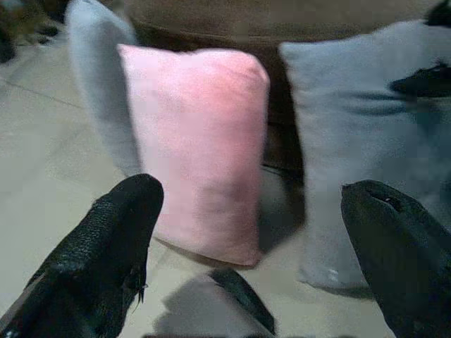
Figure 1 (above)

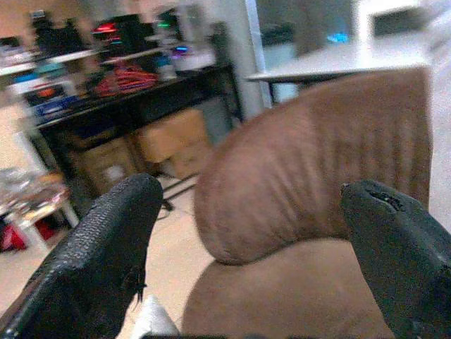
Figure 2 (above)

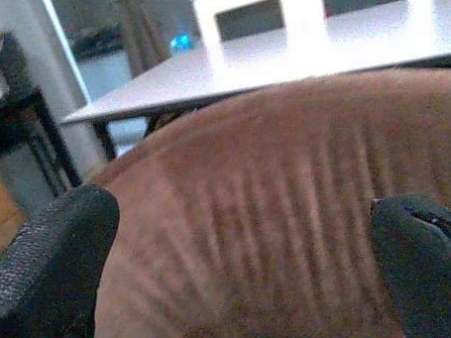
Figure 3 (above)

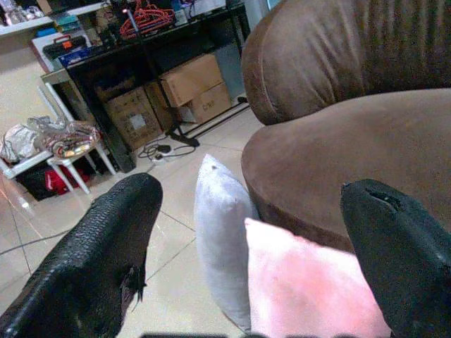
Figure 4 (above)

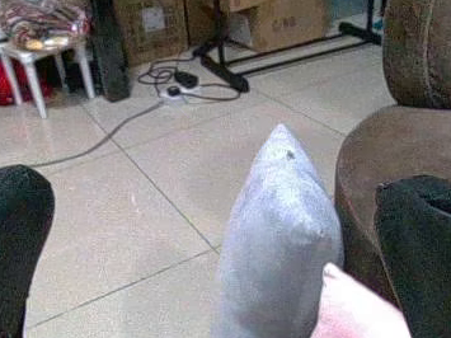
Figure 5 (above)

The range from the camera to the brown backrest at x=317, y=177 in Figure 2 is 67.3 cm.
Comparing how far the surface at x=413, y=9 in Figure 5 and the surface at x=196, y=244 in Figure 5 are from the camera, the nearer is the surface at x=413, y=9 in Figure 5.
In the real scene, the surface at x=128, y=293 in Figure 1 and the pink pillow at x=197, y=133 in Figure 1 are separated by 33.7 cm, point to point.
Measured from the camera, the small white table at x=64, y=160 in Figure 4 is 164.6 cm away.
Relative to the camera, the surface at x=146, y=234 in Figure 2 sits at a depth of 8.5 cm.
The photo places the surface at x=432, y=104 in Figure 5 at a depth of 79.6 cm.
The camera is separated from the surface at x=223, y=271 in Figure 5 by 74.9 cm.
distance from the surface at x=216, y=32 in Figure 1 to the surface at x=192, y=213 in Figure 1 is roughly 28.2 cm
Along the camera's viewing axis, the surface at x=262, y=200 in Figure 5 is 67.0 cm out.
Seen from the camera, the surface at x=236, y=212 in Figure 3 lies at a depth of 59.7 cm.
